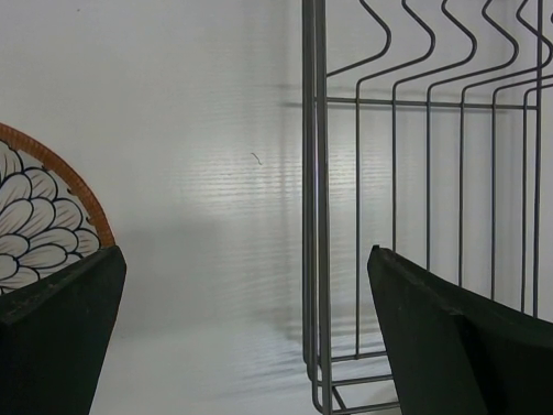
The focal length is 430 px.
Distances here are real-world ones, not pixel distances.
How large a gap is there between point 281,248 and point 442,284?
226 mm

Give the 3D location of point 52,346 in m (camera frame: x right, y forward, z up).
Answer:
(-0.050, 0.095, -0.031)

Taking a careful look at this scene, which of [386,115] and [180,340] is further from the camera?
[386,115]

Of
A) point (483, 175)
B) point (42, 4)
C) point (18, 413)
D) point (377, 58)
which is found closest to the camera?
point (18, 413)

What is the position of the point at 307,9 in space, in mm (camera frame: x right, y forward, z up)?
(23, 321, 148)

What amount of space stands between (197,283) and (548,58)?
1.144 ft

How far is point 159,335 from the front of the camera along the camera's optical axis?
0.307 m

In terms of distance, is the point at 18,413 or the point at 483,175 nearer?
the point at 18,413

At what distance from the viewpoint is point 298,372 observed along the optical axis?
33.7 cm

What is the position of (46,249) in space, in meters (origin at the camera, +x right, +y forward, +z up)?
(-0.149, 0.275, -0.027)

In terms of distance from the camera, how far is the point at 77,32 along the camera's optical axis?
11.08 inches

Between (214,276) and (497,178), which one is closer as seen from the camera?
(214,276)

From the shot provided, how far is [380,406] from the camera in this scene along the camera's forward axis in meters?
0.354

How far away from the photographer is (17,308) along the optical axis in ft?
0.287

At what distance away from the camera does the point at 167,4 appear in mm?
296

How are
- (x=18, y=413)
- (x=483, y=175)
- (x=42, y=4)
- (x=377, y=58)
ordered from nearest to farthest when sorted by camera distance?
(x=18, y=413), (x=42, y=4), (x=377, y=58), (x=483, y=175)

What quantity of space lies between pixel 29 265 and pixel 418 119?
1.007 feet

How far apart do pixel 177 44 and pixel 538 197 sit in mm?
327

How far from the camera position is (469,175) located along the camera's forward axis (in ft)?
1.207

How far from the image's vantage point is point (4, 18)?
27.0 centimetres

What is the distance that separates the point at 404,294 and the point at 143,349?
0.800 ft

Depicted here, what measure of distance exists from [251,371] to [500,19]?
0.357 m

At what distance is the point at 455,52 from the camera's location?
358 mm
